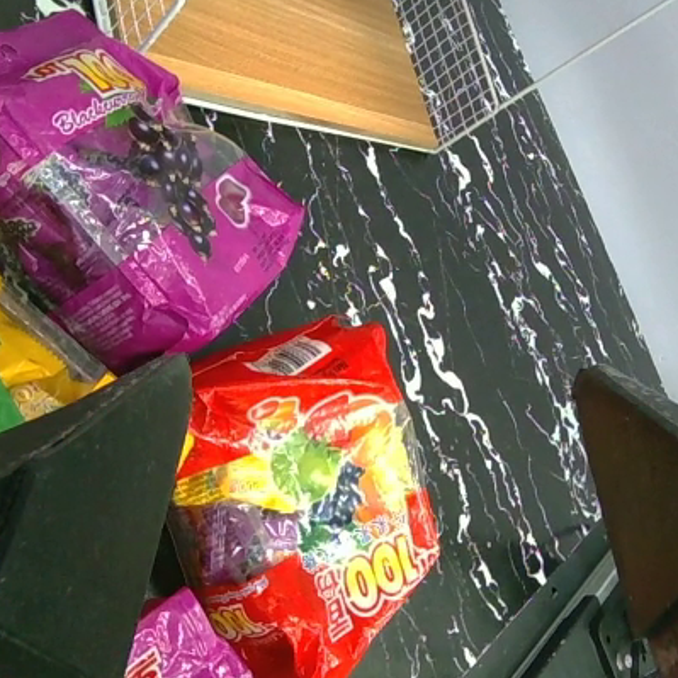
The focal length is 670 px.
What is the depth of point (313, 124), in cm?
49.2
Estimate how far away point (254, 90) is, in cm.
44.6
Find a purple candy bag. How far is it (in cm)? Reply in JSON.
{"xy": [179, 656], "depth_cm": 25.6}
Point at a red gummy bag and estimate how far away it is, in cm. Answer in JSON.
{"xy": [303, 525], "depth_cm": 31.1}
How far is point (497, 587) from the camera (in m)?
0.468
